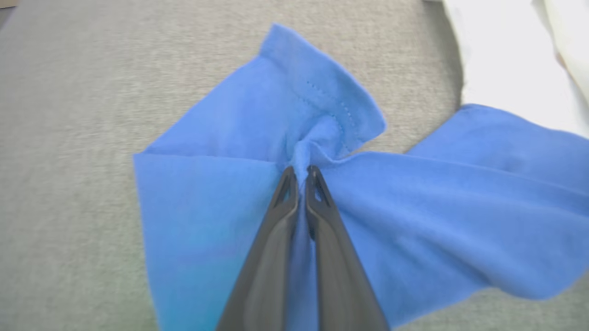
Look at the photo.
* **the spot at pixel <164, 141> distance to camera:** 0.12 meters.
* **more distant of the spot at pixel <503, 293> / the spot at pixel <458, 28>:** The spot at pixel <458, 28>.
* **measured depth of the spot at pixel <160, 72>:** 0.14 meters.
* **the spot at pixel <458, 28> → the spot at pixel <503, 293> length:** 0.14 meters.
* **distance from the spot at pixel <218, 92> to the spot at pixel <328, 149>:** 0.07 meters.
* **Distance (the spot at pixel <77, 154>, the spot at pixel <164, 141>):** 0.05 meters.
